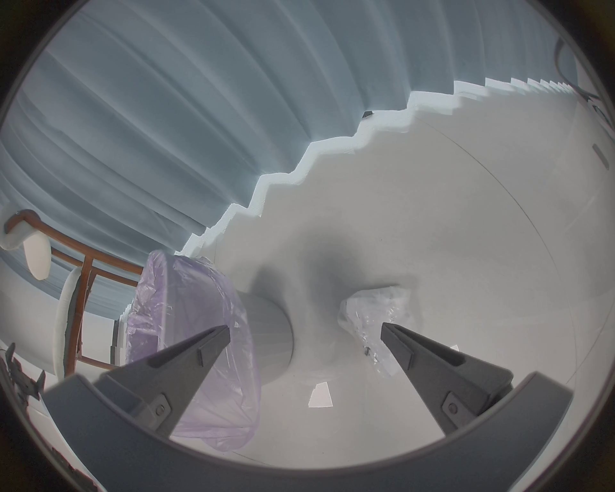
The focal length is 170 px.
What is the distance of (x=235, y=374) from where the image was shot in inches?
4.83

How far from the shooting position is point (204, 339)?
0.219 feet

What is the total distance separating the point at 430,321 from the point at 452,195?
0.24 m

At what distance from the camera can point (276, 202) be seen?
0.49m

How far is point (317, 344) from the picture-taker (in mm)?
272

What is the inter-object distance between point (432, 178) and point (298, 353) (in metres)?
0.44

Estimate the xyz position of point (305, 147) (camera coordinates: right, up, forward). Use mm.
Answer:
(-5, 310, 479)

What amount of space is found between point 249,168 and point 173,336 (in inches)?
21.16

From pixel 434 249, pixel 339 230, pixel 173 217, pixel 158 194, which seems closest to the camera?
pixel 434 249

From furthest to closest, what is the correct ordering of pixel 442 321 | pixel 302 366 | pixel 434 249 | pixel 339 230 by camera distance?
pixel 339 230 > pixel 302 366 > pixel 434 249 > pixel 442 321

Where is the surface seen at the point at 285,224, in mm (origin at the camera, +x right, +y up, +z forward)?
(-55, 57, 432)

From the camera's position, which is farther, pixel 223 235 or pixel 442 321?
pixel 223 235

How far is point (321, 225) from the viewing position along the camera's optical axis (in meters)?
0.37

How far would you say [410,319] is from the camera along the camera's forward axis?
196 millimetres

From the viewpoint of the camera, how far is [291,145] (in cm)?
43.6

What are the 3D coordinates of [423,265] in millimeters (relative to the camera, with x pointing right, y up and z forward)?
(192, -32, 238)

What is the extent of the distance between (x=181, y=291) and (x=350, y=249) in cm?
27.7

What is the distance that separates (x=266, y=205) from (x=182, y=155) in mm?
282

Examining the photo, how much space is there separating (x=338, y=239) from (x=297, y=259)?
10.2cm

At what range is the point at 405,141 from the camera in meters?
0.35

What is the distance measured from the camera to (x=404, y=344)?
0.07 m

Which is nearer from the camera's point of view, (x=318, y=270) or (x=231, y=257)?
(x=318, y=270)

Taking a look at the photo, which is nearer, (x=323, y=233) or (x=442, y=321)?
(x=442, y=321)
